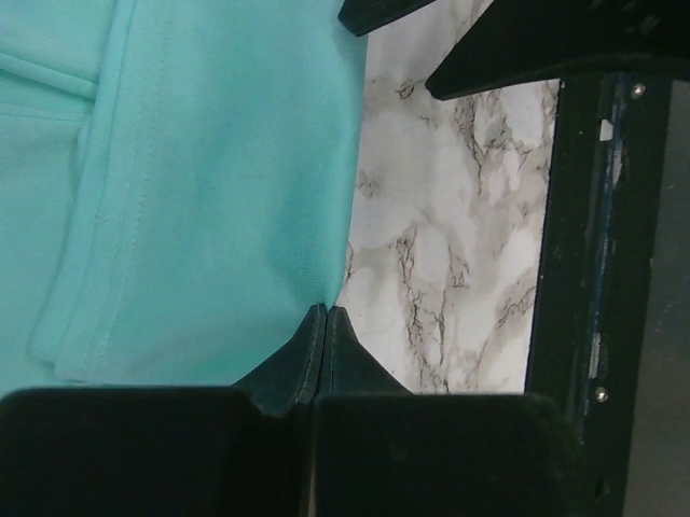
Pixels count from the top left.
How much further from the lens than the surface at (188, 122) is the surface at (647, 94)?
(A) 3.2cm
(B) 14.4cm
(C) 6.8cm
B
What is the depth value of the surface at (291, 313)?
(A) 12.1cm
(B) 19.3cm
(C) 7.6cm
B
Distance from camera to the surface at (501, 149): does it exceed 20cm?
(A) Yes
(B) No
A
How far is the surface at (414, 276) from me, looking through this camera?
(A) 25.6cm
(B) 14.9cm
A
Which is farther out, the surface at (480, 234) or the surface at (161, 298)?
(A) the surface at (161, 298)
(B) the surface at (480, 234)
B
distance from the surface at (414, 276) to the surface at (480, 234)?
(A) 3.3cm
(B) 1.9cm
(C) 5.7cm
C
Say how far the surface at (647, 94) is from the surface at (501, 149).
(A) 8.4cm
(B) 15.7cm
B
